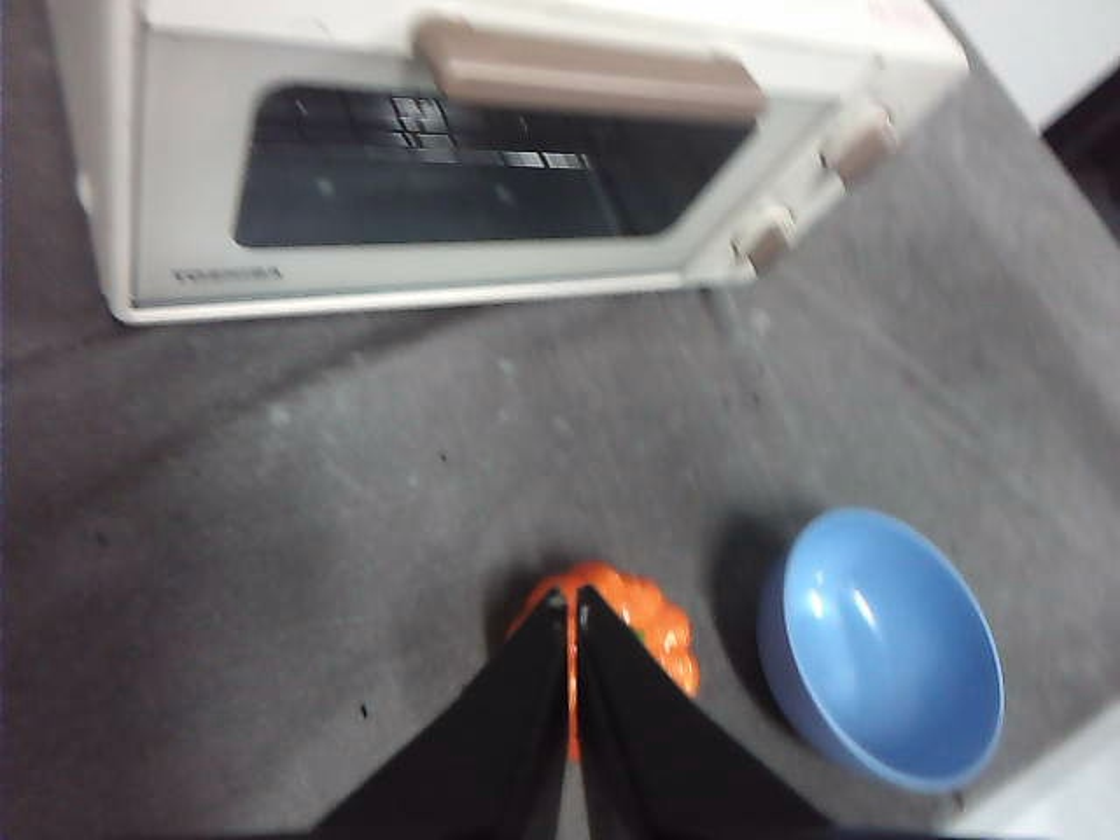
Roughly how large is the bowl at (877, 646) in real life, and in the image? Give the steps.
Real span ≈ 13.8 cm
Edge pixels: (774, 568), (997, 739)
Apparent span = sqrt((997 - 774)^2 + (739 - 568)^2) = 281 px
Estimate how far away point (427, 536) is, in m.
0.370
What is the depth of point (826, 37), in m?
0.327
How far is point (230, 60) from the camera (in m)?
0.236
